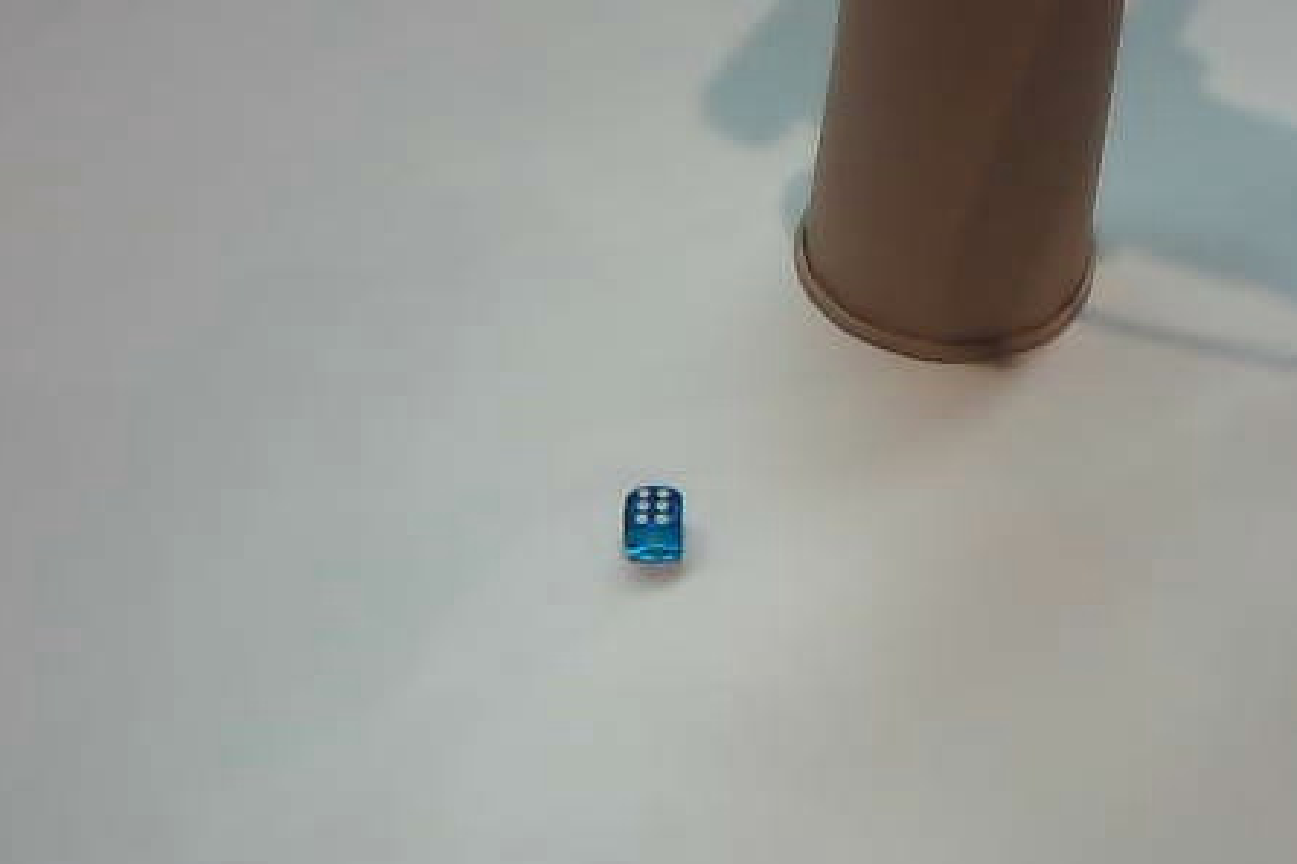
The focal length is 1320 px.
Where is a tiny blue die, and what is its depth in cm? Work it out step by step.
Pixel: (652, 504)
Edge pixels: (652, 487), (652, 565)
Apparent size = 565 - 487 = 78 px
Real size ≈ 1.6 cm
Distance = focal length * real size / apparent size = 1320 * 1.6 / 78 = 27.1 cm
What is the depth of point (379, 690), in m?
0.250
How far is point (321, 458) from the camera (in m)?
0.282
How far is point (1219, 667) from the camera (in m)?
0.259
